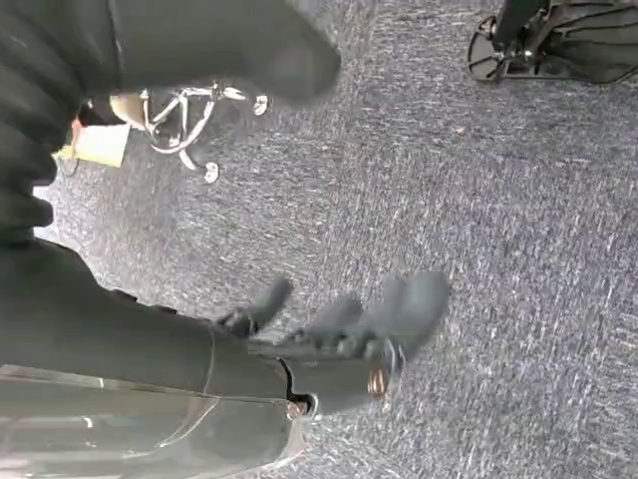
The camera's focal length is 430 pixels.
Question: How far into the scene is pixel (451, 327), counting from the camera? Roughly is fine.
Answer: 25 inches.

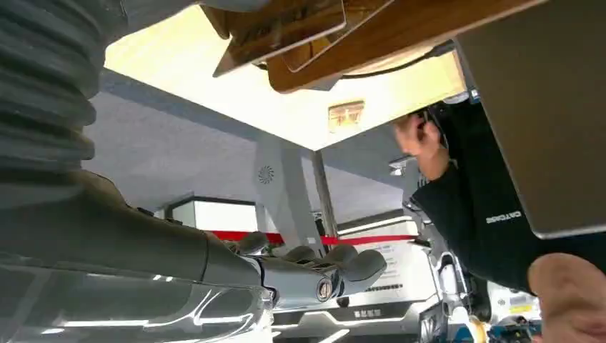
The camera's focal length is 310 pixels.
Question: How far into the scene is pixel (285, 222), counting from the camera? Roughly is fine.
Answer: 56 inches.

